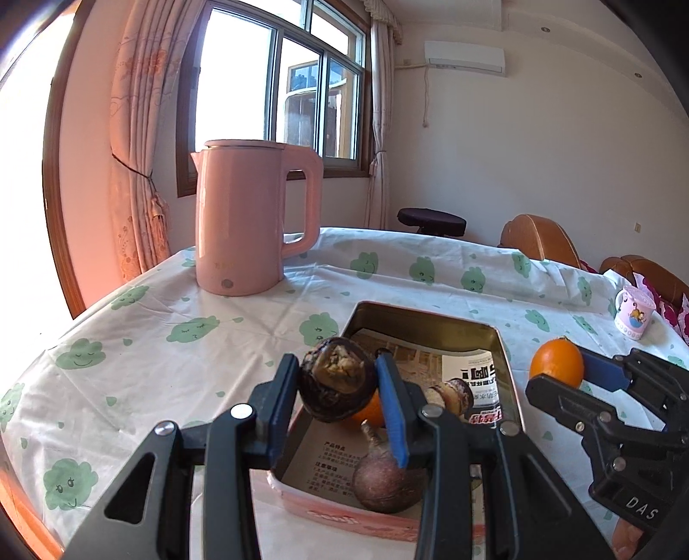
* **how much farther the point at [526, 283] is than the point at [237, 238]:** 6.0 centimeters
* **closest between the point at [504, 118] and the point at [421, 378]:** The point at [421, 378]
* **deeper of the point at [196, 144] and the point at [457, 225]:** The point at [457, 225]
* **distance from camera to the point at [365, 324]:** 27.9 centimeters
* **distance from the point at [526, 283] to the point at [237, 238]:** 48.3 centimeters
